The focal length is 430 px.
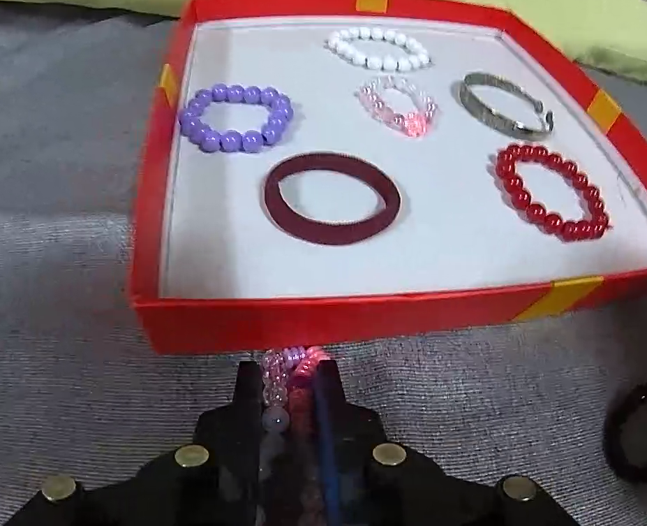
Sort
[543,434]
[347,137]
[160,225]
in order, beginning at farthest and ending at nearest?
[347,137], [160,225], [543,434]

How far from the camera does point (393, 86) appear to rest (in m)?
0.23

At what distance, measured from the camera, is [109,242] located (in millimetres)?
153

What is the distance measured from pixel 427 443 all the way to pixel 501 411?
0.03 meters

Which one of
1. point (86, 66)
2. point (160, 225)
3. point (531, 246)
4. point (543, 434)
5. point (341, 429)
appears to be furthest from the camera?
point (86, 66)

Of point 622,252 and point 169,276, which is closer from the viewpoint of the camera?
point 169,276

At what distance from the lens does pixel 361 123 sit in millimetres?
207

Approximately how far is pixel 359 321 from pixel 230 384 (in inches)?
1.71

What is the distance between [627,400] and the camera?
131mm

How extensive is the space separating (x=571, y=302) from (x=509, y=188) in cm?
6.3

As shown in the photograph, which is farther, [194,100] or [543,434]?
[194,100]

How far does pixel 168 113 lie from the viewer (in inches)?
6.91

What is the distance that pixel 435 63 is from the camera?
262 mm

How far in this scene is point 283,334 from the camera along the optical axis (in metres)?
0.12

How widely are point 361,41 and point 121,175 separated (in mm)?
194

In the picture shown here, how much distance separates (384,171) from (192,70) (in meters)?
0.14

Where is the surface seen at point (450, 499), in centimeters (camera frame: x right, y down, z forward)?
(2.4, 4.3, 6.7)

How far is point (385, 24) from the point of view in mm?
296

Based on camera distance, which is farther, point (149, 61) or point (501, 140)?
point (149, 61)

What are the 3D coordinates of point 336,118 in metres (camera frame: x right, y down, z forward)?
(0.007, -0.073, 0.207)

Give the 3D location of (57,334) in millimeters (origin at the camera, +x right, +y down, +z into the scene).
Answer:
(-91, 25, 126)

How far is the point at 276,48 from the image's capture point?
0.841 feet

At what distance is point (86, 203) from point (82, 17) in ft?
0.78
